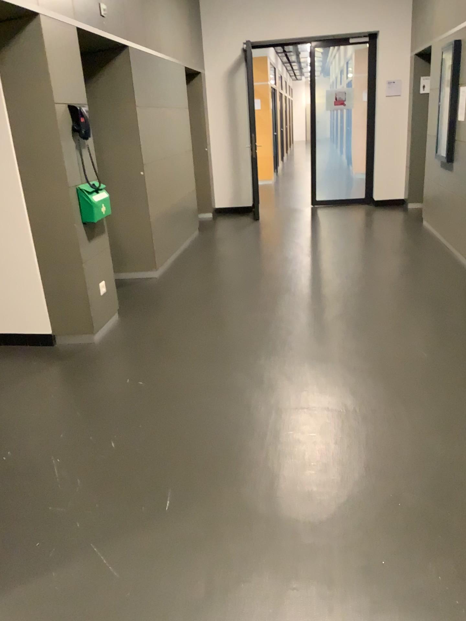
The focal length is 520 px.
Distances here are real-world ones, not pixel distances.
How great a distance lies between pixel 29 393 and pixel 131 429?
0.82 metres

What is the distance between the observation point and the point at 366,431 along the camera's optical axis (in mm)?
2432

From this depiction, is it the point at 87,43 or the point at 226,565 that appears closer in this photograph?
the point at 226,565

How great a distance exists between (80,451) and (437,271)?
3503mm

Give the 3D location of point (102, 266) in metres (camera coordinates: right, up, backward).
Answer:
(-0.96, 0.27, -3.84)

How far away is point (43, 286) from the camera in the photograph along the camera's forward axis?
357 centimetres

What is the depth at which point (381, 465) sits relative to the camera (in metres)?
2.19

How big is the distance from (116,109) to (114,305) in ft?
6.11

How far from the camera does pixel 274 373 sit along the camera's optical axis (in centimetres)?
304

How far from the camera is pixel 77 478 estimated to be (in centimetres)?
225

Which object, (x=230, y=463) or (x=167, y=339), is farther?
(x=167, y=339)

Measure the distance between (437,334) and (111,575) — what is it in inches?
98.6

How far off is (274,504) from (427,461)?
0.70 m

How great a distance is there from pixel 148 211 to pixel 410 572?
3913 mm

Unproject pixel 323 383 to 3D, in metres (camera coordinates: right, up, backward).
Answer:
(0.51, -0.45, -2.89)

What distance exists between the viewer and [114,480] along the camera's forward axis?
2.22 m

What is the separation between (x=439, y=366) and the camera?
2.98 metres

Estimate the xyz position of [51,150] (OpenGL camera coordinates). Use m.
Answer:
(-1.14, 0.96, -3.24)

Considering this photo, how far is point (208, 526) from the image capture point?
76.1 inches

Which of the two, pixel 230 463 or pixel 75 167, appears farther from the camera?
pixel 75 167

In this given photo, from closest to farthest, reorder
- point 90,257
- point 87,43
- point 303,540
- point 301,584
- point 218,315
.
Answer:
point 301,584 → point 303,540 → point 90,257 → point 218,315 → point 87,43

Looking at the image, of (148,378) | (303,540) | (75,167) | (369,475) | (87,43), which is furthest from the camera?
(87,43)

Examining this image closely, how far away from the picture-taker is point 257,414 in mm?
2641
